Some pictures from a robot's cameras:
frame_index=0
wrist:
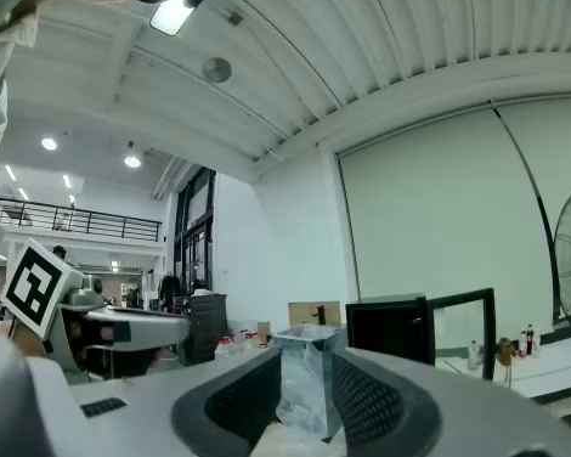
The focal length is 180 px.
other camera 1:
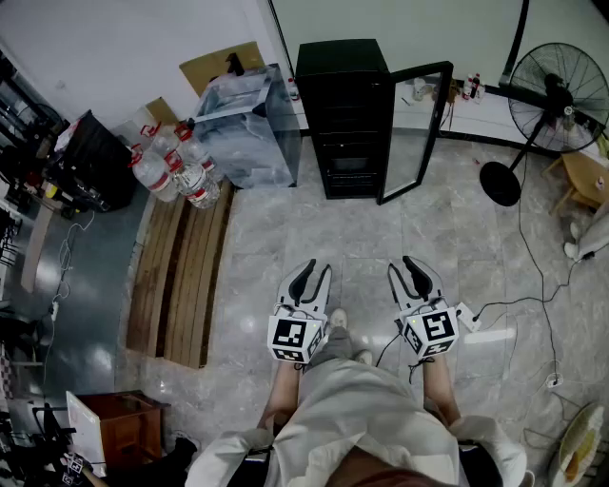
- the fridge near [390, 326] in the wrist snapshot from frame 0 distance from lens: 0.67 m
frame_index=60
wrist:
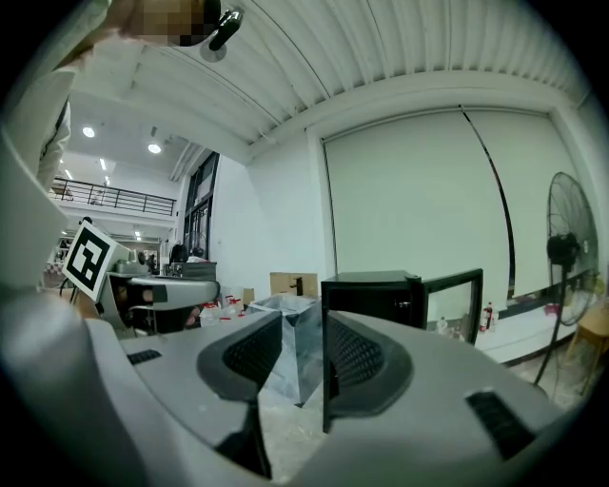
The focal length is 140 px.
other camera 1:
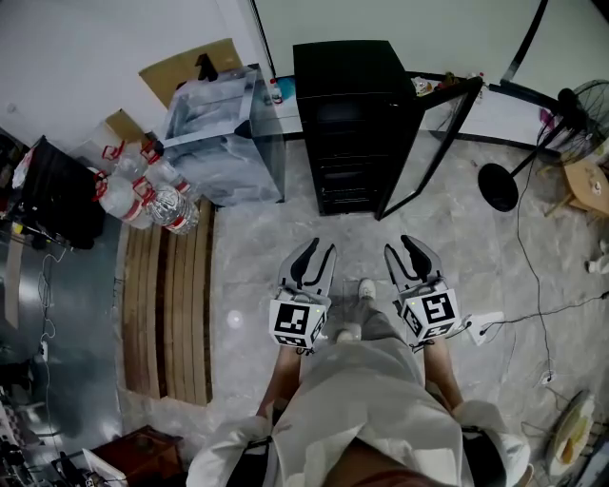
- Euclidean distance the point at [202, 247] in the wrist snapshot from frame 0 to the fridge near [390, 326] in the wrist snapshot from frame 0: 4.00 m
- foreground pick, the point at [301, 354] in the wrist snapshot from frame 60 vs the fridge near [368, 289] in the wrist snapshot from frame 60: The fridge near [368, 289] in the wrist snapshot from frame 60
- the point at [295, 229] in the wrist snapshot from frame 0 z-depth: 1.91 m
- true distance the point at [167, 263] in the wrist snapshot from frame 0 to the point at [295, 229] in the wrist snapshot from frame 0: 4.76 m
